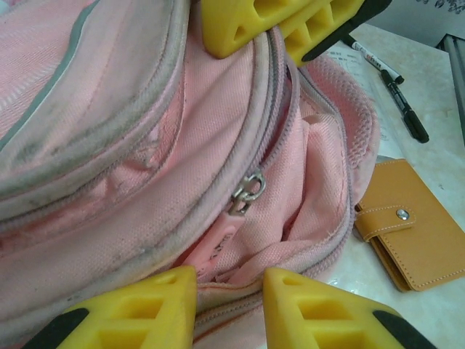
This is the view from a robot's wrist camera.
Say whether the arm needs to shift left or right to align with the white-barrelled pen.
right
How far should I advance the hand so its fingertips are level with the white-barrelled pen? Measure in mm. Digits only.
386
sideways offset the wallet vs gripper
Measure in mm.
right: 142
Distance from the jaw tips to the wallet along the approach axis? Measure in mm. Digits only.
108
